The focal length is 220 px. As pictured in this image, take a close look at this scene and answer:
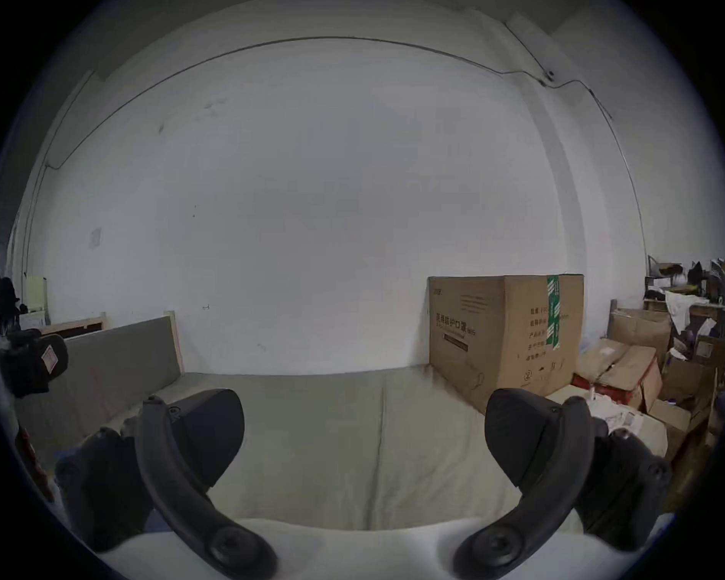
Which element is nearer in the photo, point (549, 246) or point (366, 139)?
point (366, 139)

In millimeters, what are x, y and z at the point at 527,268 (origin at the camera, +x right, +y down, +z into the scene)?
(1151, -148, 1234)

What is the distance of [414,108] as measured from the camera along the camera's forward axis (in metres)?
1.110

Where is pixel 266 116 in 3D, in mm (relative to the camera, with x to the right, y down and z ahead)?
(-620, -1121, 1015)

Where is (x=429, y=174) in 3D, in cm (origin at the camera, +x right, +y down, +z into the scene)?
(39.8, -69.0, 114.5)

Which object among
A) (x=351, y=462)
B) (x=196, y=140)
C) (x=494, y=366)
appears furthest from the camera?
(x=196, y=140)

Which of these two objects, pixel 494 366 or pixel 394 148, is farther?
pixel 394 148

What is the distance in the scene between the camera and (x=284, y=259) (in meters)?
1.080

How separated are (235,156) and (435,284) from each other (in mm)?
1396

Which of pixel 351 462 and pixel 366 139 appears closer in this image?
pixel 351 462

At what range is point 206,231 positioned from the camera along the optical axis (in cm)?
101.4

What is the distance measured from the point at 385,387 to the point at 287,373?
0.548 meters

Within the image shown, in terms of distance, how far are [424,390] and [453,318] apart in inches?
13.62

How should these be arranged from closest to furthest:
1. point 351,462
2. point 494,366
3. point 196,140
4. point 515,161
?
1. point 351,462
2. point 494,366
3. point 196,140
4. point 515,161

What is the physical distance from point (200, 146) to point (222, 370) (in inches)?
57.59

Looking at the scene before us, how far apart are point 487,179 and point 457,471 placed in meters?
1.565

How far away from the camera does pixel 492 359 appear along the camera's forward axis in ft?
2.051

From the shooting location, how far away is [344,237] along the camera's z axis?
111.2 centimetres

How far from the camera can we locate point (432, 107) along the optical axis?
1120 mm

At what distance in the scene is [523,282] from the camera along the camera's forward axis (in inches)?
22.52

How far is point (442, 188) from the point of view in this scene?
1.157 m

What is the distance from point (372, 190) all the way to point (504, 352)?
1004mm

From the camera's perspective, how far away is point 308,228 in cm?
108.9
